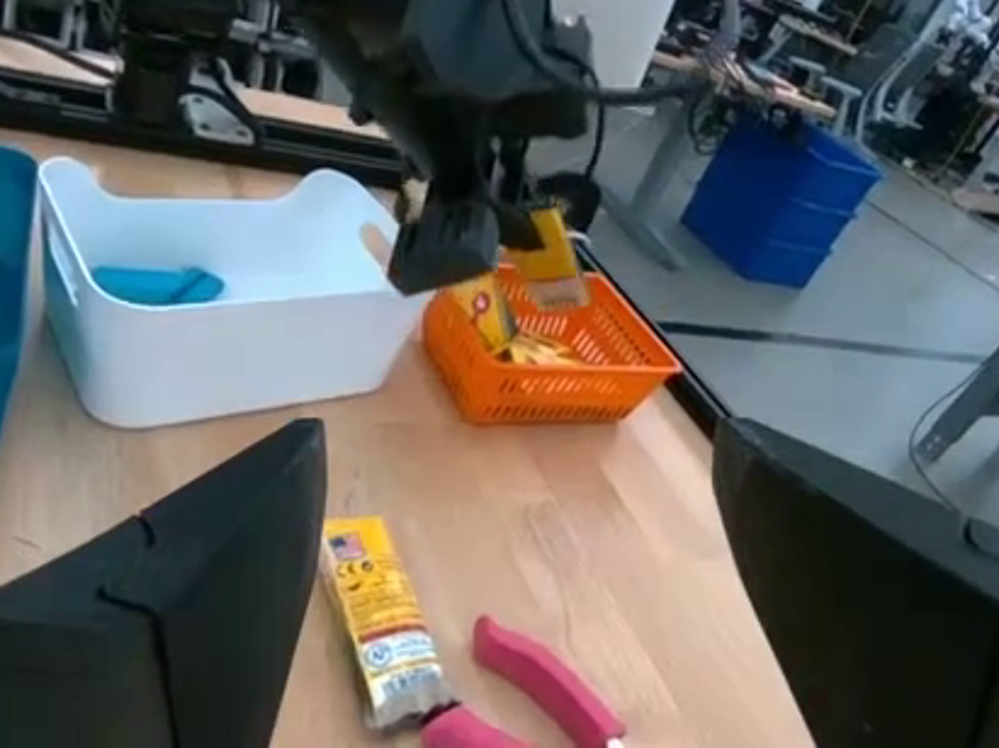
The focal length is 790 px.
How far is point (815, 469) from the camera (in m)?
0.09
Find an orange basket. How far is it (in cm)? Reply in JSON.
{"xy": [594, 392], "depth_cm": 50.1}
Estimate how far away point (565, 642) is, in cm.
37.3
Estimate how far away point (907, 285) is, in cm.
399.7
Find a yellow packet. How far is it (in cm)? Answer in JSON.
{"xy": [404, 686], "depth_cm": 30.8}
